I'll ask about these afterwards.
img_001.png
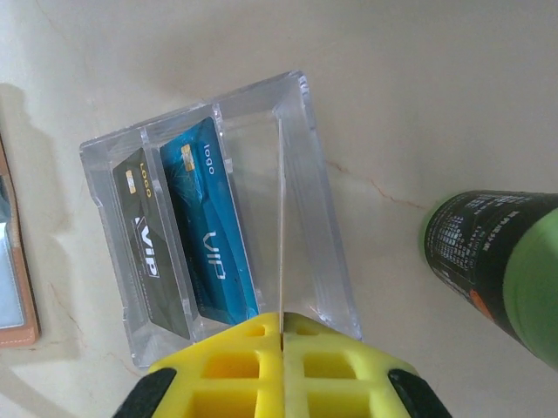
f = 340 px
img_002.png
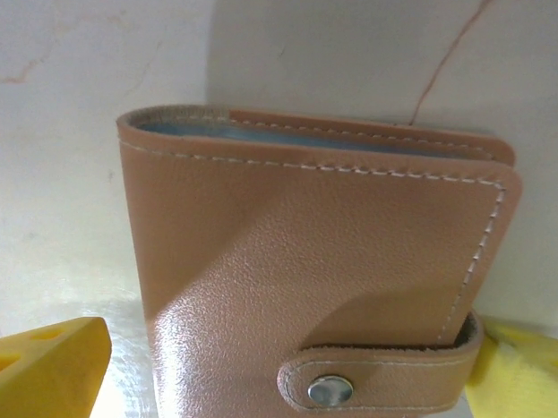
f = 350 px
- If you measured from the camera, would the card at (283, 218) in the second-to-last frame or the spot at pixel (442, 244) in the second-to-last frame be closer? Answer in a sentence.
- For the card at (283, 218) in the second-to-last frame versus the spot at pixel (442, 244) in the second-to-last frame, closer to the camera is the spot at pixel (442, 244) in the second-to-last frame.
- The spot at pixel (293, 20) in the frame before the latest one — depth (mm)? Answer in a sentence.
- The camera sees the spot at pixel (293, 20) in the frame before the latest one at a depth of 175 millimeters.
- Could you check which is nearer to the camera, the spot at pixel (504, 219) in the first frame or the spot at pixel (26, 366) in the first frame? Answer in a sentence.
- The nearer to the camera, of the spot at pixel (504, 219) in the first frame and the spot at pixel (26, 366) in the first frame, is the spot at pixel (504, 219) in the first frame.
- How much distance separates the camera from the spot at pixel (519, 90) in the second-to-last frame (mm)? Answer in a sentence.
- The z-distance from the camera to the spot at pixel (519, 90) in the second-to-last frame is 164 millimeters.
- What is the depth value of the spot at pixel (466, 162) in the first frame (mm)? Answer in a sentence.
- Looking through the camera, the spot at pixel (466, 162) in the first frame is about 170 millimeters away.
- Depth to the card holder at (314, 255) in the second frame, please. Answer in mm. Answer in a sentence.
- Measured from the camera, the card holder at (314, 255) in the second frame is 65 millimeters away.
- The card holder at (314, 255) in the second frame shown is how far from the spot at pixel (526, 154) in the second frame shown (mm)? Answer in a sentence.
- The spot at pixel (526, 154) in the second frame shown and the card holder at (314, 255) in the second frame shown sit about 48 millimeters from each other.
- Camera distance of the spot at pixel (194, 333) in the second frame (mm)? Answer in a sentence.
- The distance from the camera to the spot at pixel (194, 333) in the second frame comes out to 75 millimeters.
